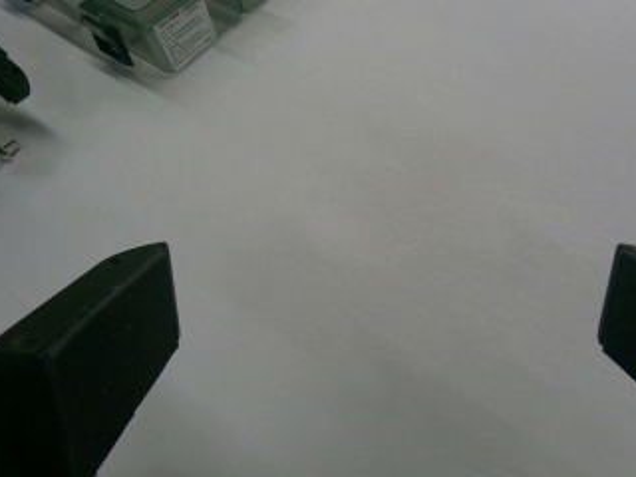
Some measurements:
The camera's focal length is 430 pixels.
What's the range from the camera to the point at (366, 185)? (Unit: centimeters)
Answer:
about 20.6 cm
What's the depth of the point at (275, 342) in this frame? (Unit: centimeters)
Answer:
about 17.6 cm
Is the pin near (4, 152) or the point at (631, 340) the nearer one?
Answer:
the point at (631, 340)
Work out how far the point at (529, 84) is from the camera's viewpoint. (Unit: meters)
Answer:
about 0.223 m
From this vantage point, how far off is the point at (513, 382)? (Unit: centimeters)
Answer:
about 15.6 cm
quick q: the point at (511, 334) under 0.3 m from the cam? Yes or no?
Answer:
yes
